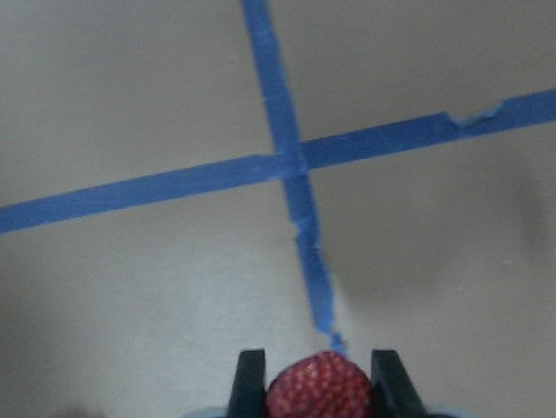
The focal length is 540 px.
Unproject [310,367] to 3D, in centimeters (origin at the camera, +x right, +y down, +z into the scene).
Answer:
(0.8, 4.1, 14.3)

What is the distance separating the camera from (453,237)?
0.181 metres

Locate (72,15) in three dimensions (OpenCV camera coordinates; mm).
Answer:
(-73, -69, 189)

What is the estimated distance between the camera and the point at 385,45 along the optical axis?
0.174 meters

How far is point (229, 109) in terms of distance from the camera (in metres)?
0.186

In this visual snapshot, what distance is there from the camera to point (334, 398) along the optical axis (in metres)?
0.135

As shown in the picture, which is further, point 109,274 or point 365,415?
point 109,274

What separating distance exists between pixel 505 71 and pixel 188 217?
117 millimetres

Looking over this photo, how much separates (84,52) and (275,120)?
2.89 inches

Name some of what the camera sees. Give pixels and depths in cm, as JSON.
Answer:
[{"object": "held strawberry", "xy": [320, 403], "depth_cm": 13.3}]

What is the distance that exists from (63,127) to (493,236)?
156 mm

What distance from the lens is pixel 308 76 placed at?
180 millimetres

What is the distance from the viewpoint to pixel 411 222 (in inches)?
7.18

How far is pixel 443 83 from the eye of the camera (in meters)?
0.173

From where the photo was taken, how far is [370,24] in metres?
0.174

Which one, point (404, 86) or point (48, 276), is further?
point (48, 276)

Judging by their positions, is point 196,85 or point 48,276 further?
point 48,276
